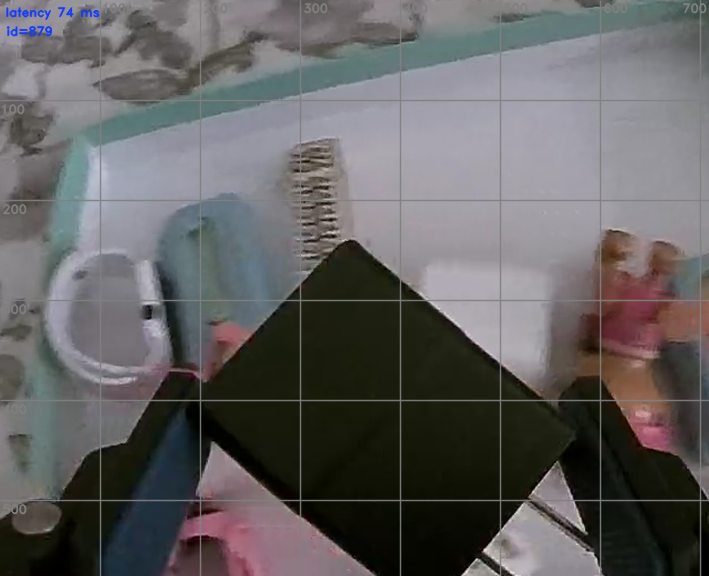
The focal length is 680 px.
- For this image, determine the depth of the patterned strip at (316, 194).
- 0.254 m
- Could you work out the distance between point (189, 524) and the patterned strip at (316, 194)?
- 0.128 m
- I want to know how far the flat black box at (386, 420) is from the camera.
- 0.102 m
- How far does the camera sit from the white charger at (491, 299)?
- 0.210 m
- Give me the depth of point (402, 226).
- 0.258 m
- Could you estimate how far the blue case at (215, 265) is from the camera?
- 0.249 m
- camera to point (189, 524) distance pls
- 0.205 m
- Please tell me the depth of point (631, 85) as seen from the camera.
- 0.262 m
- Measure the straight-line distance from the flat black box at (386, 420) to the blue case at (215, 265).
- 0.160 m
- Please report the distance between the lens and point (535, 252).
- 0.241 m
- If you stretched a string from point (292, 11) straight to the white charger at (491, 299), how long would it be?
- 0.199 m
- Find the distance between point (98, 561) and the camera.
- 0.072 m
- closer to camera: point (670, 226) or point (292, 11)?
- Point (670, 226)
